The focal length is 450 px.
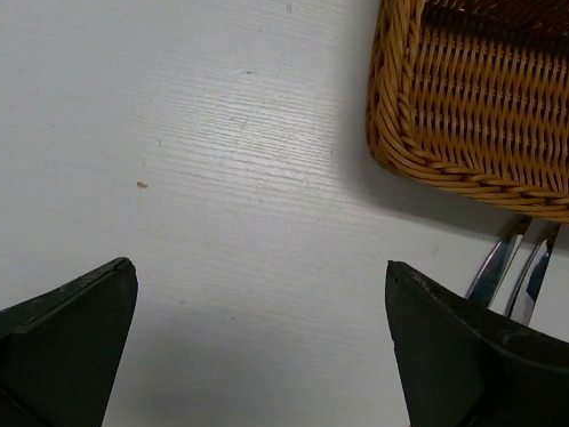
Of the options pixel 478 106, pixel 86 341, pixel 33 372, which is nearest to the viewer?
pixel 33 372

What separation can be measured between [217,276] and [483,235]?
0.184 meters

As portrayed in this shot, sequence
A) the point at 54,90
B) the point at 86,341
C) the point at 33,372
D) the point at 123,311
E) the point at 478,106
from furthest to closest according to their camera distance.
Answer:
the point at 478,106 > the point at 54,90 > the point at 123,311 > the point at 86,341 > the point at 33,372

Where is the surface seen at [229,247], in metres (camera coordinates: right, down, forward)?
(-0.036, 0.022, 0.292)

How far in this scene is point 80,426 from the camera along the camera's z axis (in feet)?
0.350

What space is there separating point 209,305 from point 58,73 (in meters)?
0.178

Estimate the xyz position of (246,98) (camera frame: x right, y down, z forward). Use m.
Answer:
(-0.025, -0.075, 0.296)

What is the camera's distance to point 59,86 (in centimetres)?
28.3

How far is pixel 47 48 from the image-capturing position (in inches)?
11.13

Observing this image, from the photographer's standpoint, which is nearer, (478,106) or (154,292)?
(154,292)

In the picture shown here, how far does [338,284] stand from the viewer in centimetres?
29.9

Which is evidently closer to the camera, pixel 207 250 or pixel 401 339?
pixel 401 339

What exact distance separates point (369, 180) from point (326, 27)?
0.107 metres

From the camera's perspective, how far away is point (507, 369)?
0.070 meters

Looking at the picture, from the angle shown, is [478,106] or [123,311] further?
[478,106]

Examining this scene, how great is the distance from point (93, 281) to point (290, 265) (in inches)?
7.37

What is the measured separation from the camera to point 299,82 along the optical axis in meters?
0.300

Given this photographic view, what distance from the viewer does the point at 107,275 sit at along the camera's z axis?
0.125 metres

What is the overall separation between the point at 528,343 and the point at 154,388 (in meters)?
0.256

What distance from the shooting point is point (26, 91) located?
0.281 m

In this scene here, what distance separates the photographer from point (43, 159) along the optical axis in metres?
0.281

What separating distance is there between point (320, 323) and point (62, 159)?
0.649 ft

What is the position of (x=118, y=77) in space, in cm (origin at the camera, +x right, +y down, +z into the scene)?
(-10.7, -8.8, 28.7)
